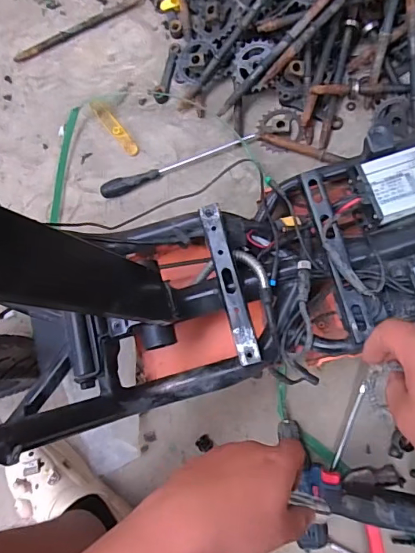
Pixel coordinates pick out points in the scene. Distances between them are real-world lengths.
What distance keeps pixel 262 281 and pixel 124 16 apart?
0.78m

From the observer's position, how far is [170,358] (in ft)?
2.03

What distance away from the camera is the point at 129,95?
0.96 m

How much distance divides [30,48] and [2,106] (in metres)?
0.15

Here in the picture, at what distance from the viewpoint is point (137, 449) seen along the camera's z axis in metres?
0.78

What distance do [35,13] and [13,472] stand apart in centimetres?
98.7

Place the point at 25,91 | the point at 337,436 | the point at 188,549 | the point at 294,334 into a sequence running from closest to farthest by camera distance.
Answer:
the point at 188,549 → the point at 294,334 → the point at 337,436 → the point at 25,91

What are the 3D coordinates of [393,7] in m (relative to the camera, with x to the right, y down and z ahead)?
(0.313, -0.454, 0.783)

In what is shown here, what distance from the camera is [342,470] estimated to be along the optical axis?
2.498 feet

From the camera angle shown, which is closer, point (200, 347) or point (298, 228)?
point (298, 228)

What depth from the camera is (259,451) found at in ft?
1.19

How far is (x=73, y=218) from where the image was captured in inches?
36.73

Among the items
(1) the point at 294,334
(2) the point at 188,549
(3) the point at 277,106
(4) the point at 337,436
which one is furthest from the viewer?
(3) the point at 277,106

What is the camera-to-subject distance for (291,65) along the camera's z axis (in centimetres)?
83.5

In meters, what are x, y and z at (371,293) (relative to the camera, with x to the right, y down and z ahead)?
(0.177, 0.018, 0.505)

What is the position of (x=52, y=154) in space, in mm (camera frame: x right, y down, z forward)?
(-331, -260, 979)

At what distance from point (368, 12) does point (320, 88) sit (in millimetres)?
173

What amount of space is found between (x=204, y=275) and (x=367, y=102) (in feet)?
1.67

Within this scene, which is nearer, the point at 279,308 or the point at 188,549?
the point at 188,549

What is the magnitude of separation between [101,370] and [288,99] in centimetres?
62.3

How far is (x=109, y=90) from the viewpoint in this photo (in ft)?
3.19

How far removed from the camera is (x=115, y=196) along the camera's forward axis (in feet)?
3.00

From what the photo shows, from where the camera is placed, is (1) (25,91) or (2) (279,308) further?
(1) (25,91)
